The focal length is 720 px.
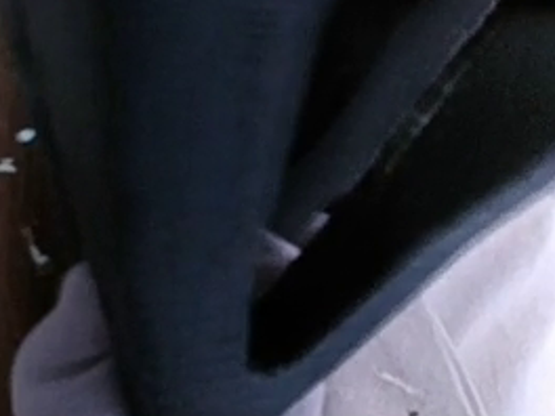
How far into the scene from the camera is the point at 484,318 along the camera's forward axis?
4.95 inches

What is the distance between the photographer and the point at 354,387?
104mm

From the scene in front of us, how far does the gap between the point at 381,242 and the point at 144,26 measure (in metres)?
0.041

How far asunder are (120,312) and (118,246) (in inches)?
0.42

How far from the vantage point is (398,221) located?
64 millimetres

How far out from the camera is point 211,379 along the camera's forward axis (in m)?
0.064

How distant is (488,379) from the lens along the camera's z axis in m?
0.126

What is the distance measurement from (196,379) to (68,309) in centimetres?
2.3

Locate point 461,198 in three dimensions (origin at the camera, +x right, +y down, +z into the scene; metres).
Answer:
(0.016, -0.001, 0.061)

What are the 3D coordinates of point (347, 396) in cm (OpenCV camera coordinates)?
(1.1, 2.8, 10.3)

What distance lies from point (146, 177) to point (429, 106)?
0.108 ft

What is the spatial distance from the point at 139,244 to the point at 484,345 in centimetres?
9.8

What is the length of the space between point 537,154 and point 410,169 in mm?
12

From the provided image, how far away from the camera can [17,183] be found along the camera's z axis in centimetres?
8.8

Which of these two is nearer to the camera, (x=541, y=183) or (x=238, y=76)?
(x=238, y=76)

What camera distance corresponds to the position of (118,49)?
0.094 ft

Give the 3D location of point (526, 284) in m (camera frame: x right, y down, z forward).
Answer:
(0.049, 0.015, 0.133)

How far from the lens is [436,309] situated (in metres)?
0.116

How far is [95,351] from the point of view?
7.6cm

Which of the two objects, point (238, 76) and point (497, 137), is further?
point (497, 137)
